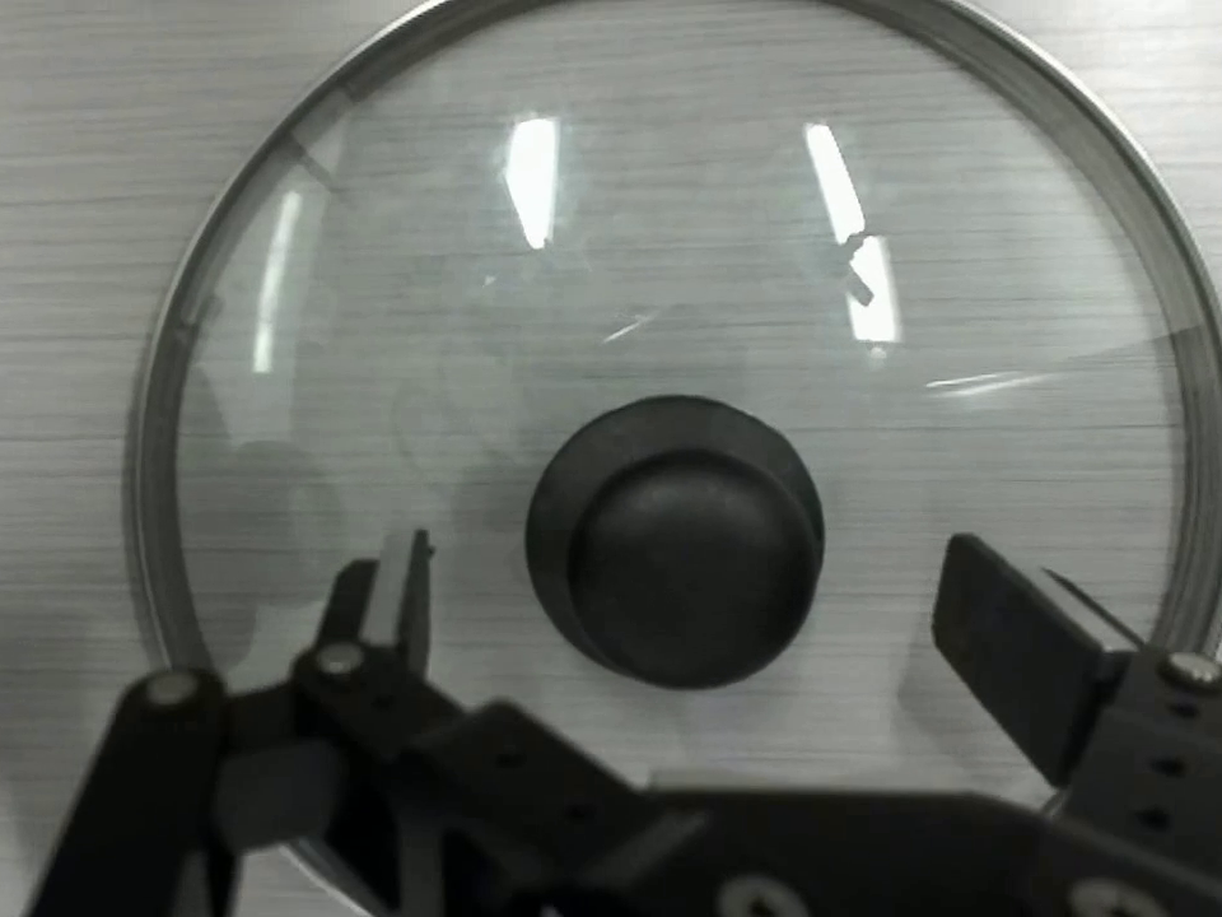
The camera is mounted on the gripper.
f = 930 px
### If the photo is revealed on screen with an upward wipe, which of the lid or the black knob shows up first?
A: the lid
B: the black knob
B

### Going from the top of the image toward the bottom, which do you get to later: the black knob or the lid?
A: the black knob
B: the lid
A

